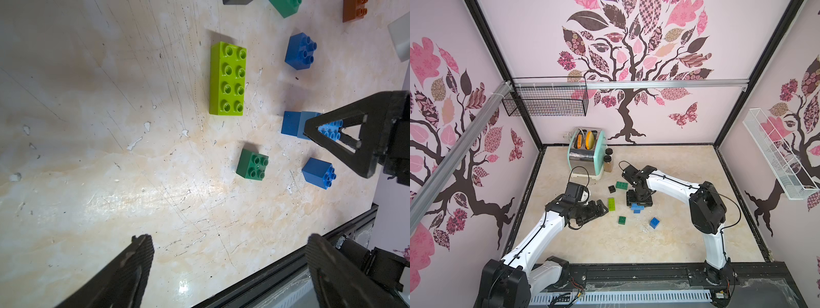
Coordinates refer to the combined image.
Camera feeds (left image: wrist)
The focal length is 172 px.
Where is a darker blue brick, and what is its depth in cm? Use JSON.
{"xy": [290, 125], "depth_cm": 24.4}
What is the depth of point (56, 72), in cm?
11.6
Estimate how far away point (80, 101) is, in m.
0.126
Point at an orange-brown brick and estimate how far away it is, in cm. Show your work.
Location: (354, 10)
Endpoints: (343, 11), (367, 11)
Size in the image = 367 − 343 = 24 px
Physical size ≈ 3.8 cm
Distance from the camera = focal length × physical size ÷ size in the image = 172 × 3.8 ÷ 24 = 27.2 cm
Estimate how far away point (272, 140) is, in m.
0.251
